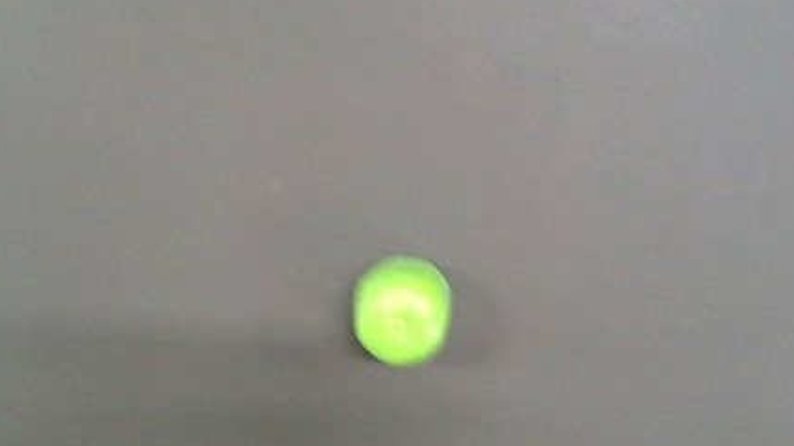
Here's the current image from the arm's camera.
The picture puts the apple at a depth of 0.485 m.
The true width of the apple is 0.070 m.
